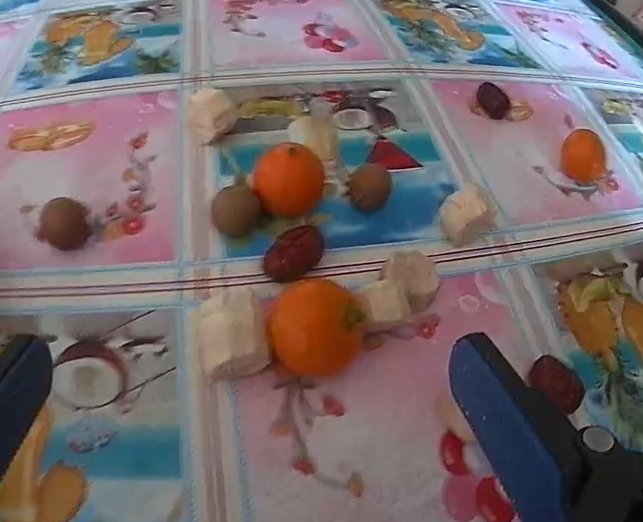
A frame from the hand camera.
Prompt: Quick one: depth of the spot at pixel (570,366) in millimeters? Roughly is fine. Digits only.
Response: 187

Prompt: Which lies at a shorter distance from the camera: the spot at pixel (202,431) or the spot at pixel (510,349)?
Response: spot at pixel (202,431)

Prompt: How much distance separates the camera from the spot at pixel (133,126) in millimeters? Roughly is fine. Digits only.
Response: 242

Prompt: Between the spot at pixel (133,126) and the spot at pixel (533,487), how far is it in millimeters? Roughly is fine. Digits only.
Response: 251

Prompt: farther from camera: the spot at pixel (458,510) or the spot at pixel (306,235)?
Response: spot at pixel (306,235)

